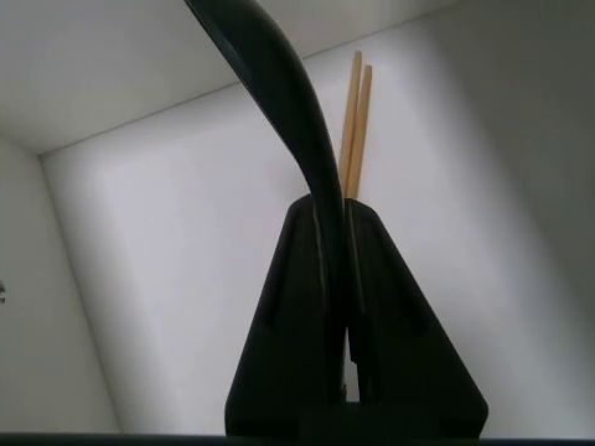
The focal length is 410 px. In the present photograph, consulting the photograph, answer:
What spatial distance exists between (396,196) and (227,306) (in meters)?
0.12

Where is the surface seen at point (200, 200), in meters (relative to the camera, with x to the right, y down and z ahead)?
(-0.058, -0.014, 0.242)

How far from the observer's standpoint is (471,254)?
0.23 meters

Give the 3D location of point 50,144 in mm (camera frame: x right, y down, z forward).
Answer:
(-147, -47, 241)

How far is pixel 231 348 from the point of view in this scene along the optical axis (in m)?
0.22

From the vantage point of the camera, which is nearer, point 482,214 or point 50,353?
point 50,353

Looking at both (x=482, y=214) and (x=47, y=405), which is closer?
(x=47, y=405)

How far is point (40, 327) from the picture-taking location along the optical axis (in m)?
0.19

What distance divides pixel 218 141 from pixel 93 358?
0.465 feet

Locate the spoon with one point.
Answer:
(265, 74)

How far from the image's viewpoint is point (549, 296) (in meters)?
0.22

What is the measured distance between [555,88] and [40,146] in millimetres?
317

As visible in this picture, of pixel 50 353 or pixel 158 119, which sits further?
pixel 158 119

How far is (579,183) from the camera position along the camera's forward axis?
0.24 meters

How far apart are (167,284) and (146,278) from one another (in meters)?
0.01

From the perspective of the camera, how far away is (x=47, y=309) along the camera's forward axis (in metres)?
0.20

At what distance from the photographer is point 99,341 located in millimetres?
228

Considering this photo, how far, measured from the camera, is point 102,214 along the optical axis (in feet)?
0.80
